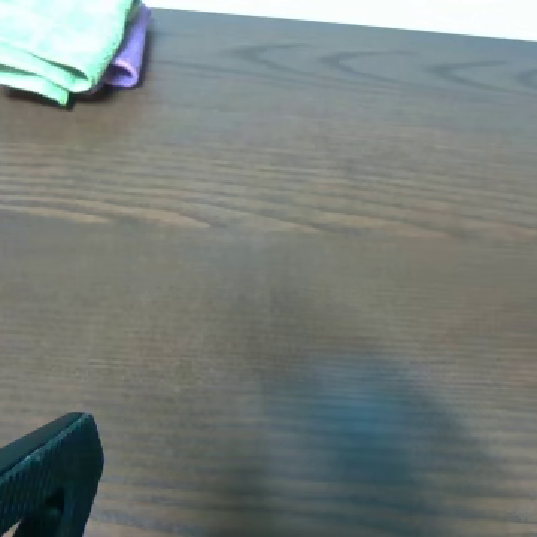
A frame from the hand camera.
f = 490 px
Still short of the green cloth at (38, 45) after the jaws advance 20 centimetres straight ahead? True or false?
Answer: true
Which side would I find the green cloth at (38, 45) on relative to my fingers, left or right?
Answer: left
